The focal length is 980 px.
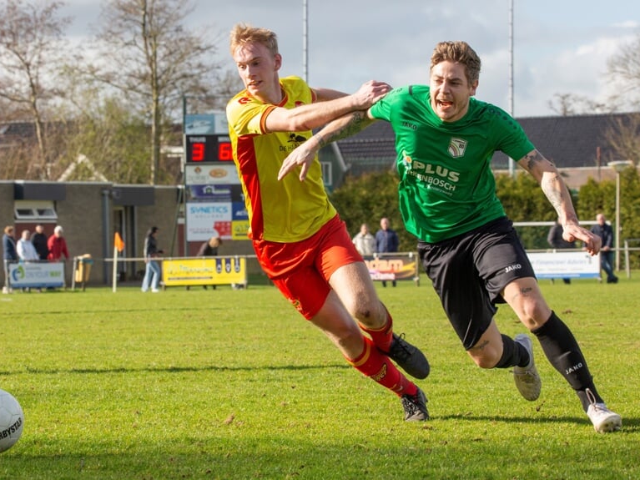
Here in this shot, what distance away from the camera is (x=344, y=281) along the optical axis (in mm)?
5939

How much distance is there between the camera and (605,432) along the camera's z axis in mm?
5473

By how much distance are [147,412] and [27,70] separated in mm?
41630

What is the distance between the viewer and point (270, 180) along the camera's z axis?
6.14 meters

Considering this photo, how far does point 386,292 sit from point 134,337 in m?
12.1

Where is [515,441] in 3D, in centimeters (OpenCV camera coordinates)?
(107, 110, 536)

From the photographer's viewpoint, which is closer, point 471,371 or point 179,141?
point 471,371

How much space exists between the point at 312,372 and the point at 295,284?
2.51 metres

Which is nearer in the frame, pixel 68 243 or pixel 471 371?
pixel 471 371

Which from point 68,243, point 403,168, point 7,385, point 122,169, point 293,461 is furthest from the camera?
point 122,169

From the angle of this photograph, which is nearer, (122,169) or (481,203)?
(481,203)

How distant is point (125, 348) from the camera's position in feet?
35.9

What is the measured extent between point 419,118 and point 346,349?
152 centimetres

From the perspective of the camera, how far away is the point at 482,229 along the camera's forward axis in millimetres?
5918

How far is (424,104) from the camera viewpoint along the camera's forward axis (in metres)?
5.85

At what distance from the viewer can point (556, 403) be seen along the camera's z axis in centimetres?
666

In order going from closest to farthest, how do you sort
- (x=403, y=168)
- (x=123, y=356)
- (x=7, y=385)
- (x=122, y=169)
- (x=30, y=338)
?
(x=403, y=168)
(x=7, y=385)
(x=123, y=356)
(x=30, y=338)
(x=122, y=169)

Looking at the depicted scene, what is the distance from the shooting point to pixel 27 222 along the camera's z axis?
120 ft

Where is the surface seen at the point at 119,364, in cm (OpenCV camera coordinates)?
(-192, 119, 938)

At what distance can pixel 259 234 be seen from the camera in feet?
20.5

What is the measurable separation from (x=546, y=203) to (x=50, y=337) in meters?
30.5

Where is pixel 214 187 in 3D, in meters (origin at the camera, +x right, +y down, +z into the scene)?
(-3.53, -1.76, 32.82)

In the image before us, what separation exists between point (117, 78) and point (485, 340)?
1665 inches
